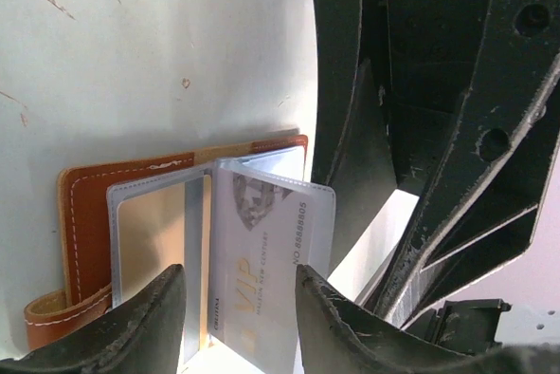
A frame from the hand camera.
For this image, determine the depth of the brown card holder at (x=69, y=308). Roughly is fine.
It's about 12cm away.
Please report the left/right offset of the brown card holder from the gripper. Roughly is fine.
Something like 5cm left.
